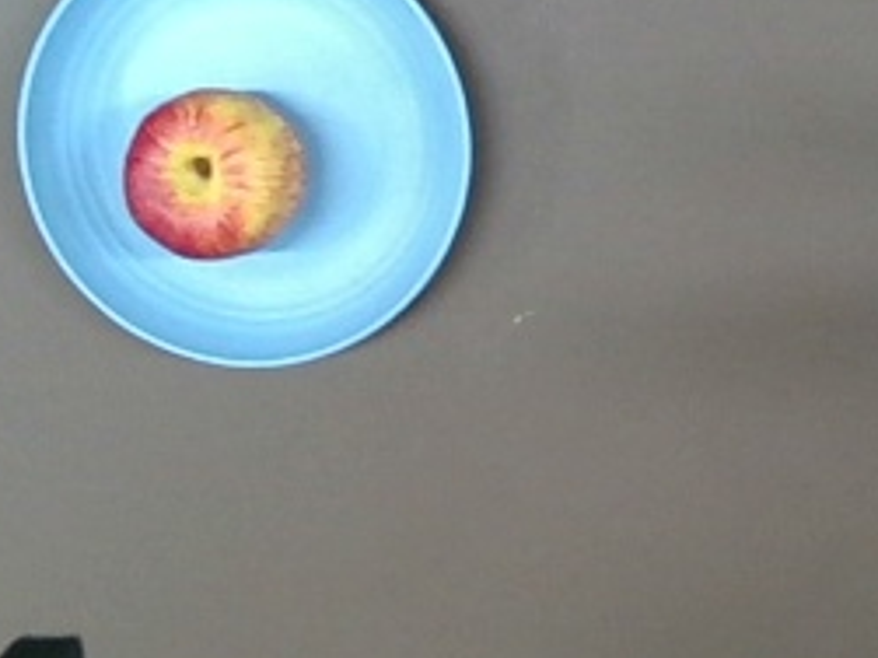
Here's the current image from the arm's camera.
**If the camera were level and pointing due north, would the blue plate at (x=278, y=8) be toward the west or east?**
west

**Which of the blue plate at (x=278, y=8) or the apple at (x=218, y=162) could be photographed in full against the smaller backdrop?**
the apple

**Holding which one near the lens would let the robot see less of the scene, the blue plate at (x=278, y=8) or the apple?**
the blue plate

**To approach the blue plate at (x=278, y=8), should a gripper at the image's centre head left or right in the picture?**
left

